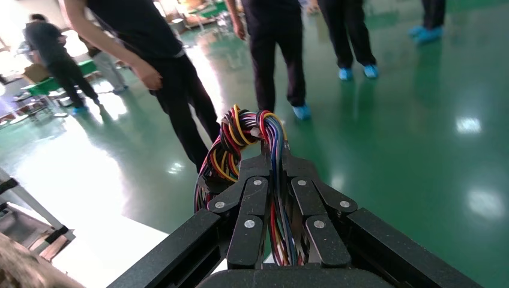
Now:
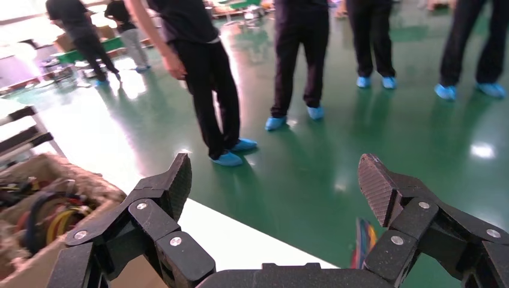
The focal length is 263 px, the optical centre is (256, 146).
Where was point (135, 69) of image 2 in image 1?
[112, 91]
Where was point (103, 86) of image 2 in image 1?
[81, 112]
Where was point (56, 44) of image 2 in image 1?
[25, 76]
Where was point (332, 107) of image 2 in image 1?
[318, 104]
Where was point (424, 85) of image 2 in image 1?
[403, 68]
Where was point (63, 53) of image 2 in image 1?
[34, 84]
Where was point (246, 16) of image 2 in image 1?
[220, 23]
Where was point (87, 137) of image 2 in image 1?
[69, 169]
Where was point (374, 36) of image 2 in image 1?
[348, 27]
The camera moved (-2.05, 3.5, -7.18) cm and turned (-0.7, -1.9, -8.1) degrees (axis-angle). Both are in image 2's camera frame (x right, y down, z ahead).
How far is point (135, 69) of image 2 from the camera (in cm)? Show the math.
Same point in image 1: (112, 91)
Lens distortion: small
Corrected for the turn = (112, 91) rotated by (0.7, 1.9, 8.1) degrees = (132, 70)
Shift in x = 132 - 135 = -3 px, too small to triangulate
Depth by eye ≈ 503.3 cm
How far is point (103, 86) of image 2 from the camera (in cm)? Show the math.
Same point in image 1: (81, 112)
Lens distortion: small
Corrected for the turn = (81, 112) rotated by (0.7, 1.9, 8.1) degrees = (100, 86)
Shift in x = 100 - 103 = -3 px, too small to triangulate
Depth by eye ≈ 446.9 cm
